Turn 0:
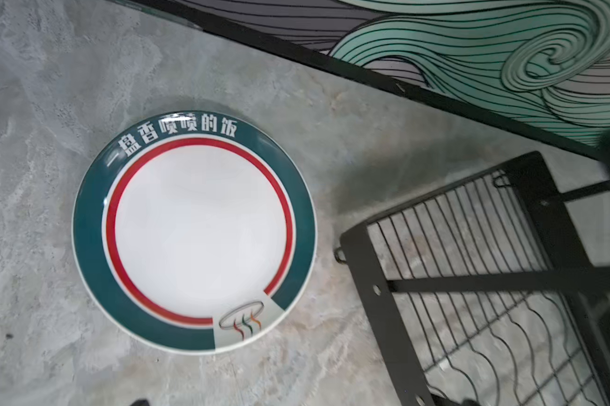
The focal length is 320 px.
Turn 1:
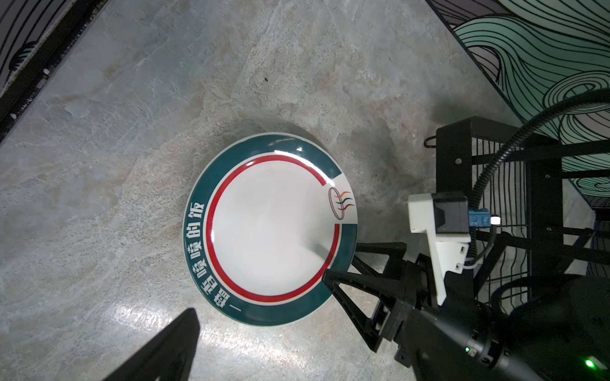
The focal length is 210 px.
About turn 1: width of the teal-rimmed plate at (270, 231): 20.4 cm
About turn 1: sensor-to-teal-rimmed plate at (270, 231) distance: 25.5 cm
